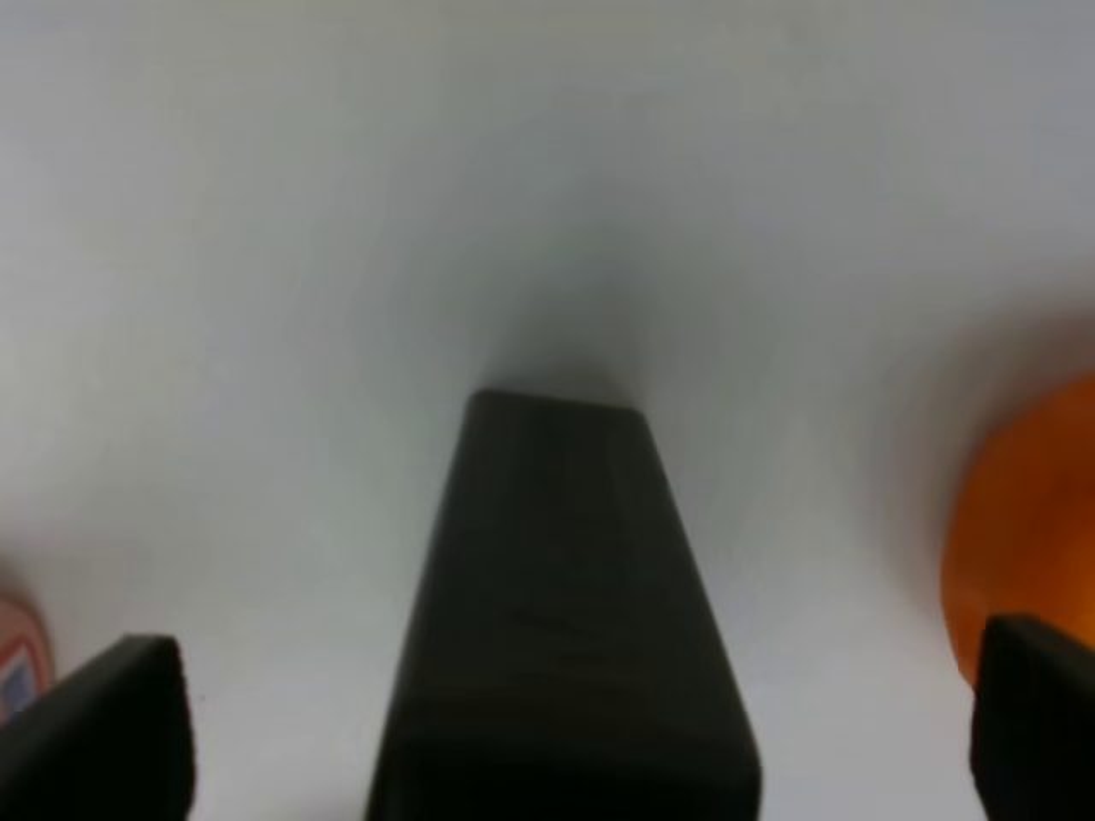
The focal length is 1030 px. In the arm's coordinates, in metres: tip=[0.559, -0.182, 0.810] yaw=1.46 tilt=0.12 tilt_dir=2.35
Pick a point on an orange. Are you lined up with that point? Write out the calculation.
Orange: pixel (1025, 513)
Where the gripper would land: (536, 460)
Error right in the image ≈ 0.075 m
Error up in the image ≈ 0.001 m
Image right, in the arm's axes = (cos(yaw), sin(yaw)) = (cos(1.46), sin(1.46)) = (0.111, 0.994)
Image up, in the arm's axes = (-sin(yaw), cos(yaw)) = (-0.994, 0.111)
Move = error right × image right + error up × image up = 0.075 × (0.111, 0.994) + 0.001 × (-0.994, 0.111) = (0.007, 0.075) m
Target = tip + move = (0.559, -0.182) + (0.007, 0.075) = (0.566, -0.107) m
Distance to move = √(0.007² + 0.075²) = 0.075 m
Lined up (within 0.02 m)? 0.075 ≥ 0.02, so no
